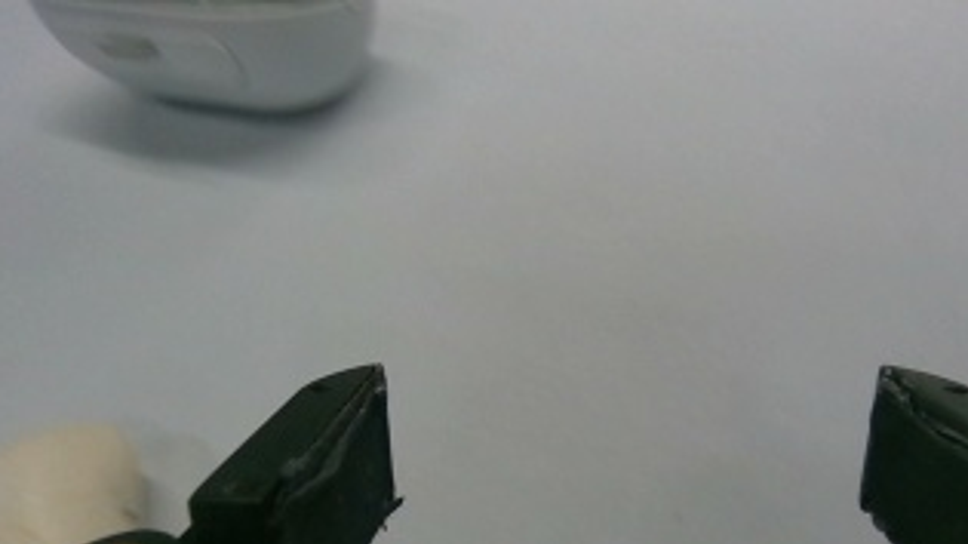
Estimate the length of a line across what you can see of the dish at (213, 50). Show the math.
True size: about 11.2 cm
Opposite edges: (75, 56), (367, 56)
Size in the image = 367 - 75 = 292 px
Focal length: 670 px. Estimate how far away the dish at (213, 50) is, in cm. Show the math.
Depth = focal length * true size / size in the image = 670 * 11.2 / 292 = 25.7 cm
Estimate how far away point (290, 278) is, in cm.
22.2
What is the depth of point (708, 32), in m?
0.310
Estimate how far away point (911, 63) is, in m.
0.299
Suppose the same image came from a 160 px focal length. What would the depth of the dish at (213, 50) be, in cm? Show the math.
Depth = focal length * true size / size in the image = 160 * 11.2 / 292 = 6.1 cm
